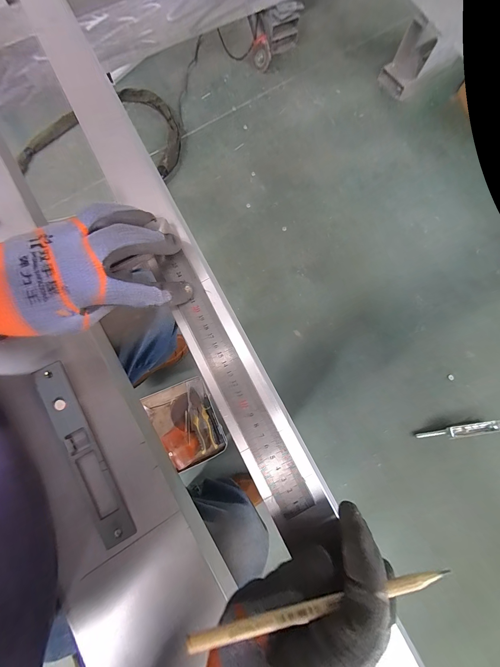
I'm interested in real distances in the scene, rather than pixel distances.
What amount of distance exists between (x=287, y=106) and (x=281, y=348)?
1095 mm

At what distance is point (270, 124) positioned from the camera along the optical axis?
115.5cm

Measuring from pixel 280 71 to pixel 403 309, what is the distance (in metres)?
1.192

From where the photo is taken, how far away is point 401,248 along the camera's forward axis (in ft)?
3.403

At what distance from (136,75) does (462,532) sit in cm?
207.5

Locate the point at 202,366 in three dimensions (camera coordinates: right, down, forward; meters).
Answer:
(-0.045, 0.031, 0.247)

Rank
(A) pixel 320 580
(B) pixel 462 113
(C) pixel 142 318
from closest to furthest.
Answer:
(A) pixel 320 580 → (C) pixel 142 318 → (B) pixel 462 113

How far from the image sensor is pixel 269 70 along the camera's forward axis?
1.167 m

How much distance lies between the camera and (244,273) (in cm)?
103.2

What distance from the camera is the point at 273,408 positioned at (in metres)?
0.255

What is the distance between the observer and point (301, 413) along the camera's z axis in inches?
34.86

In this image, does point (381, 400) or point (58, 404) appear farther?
point (381, 400)

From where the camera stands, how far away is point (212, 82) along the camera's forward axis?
117.7 centimetres

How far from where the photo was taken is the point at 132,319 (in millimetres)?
411

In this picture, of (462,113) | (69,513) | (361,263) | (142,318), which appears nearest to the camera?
(69,513)

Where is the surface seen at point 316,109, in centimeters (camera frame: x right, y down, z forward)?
(29.5, -99.5, 116.7)

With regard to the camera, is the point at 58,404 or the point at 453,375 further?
the point at 453,375

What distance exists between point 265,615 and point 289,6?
1.800 metres

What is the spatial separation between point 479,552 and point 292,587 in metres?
1.068

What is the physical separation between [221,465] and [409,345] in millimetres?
787

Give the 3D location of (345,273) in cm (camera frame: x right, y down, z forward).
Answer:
(37.0, -23.5, 101.8)

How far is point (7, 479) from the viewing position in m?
0.247
